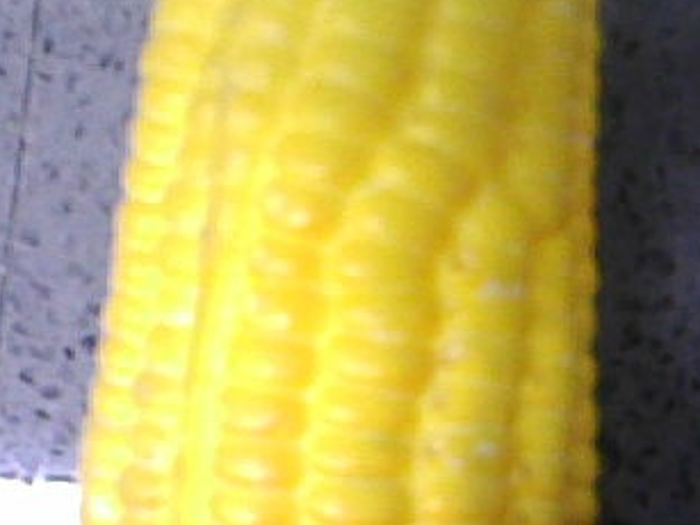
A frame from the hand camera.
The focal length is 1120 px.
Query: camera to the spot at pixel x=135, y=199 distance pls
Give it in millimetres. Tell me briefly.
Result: The spot at pixel x=135, y=199 appears at a camera distance of 100 mm.
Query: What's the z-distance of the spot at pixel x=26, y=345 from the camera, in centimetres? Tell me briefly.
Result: The spot at pixel x=26, y=345 lies at roughly 13.7 cm from the camera.
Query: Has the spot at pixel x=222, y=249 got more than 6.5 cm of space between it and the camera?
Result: Yep.
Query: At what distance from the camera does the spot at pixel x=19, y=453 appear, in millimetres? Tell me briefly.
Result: The distance from the camera to the spot at pixel x=19, y=453 is 136 mm.
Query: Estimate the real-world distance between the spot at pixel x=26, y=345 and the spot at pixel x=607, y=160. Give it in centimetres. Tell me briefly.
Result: The spot at pixel x=26, y=345 and the spot at pixel x=607, y=160 are 7.3 cm apart.
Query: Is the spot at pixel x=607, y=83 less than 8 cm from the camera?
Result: Nope.
